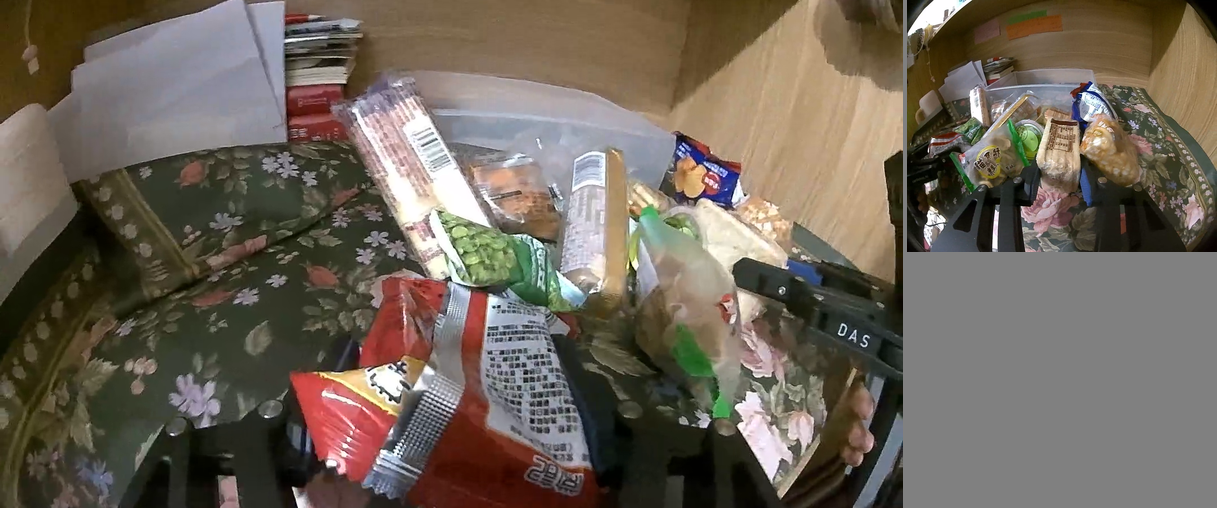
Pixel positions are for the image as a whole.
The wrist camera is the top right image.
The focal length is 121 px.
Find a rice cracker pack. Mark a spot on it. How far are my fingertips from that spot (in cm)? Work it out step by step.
Where the fingertips would meet: at (1059, 162), depth ≈ 12.9 cm
Rice cracker pack: at (1060, 151), depth ≈ 10.5 cm
Forward = object depth − fingertip depth = 10.5 − 12.9 = -2.4 cm
Right of the fingertips ≈ 0.0 cm
Down from the fingertips ≈ -1.7 cm
Total distance = √(forward² + right² + down²) = √((-2.4)² + 0.0² + (-1.7)²) = 2.9 cm
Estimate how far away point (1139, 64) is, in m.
0.303
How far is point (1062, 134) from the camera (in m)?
0.122
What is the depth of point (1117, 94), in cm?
33.3
